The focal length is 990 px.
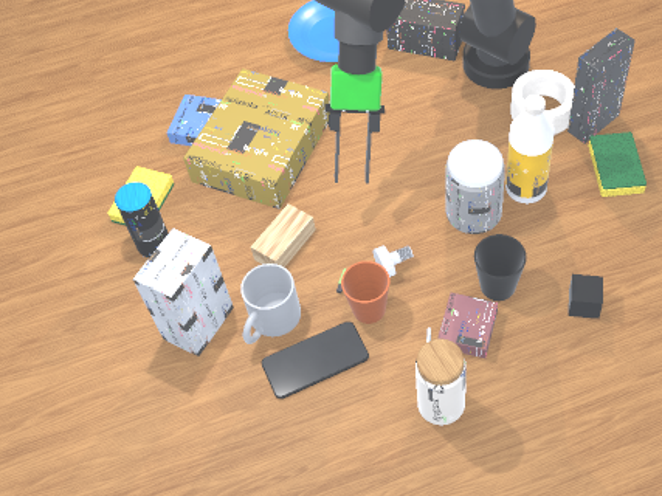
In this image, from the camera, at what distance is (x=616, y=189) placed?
60.41 inches

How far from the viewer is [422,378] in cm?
128.0

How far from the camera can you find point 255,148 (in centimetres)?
159.2

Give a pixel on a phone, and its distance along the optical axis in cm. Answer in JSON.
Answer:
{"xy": [315, 360], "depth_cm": 143.9}

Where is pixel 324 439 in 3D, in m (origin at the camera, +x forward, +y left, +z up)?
(1.381, 0.007, -0.263)

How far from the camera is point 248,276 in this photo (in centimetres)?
144.6

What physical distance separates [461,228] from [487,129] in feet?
0.714

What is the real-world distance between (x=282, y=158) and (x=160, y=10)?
0.500 m

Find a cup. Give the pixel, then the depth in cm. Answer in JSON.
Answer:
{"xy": [499, 262], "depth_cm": 147.7}

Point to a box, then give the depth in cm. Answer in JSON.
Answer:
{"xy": [600, 84], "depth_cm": 150.4}

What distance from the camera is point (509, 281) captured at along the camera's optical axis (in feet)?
4.611

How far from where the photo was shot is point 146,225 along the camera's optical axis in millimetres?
1502

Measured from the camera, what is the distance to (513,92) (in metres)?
1.626

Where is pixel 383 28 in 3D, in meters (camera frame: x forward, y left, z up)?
(1.332, -0.071, 0.299)

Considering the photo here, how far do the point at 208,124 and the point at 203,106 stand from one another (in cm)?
8.5

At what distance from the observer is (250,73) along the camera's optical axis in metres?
1.682

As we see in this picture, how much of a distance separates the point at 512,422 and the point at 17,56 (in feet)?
3.678
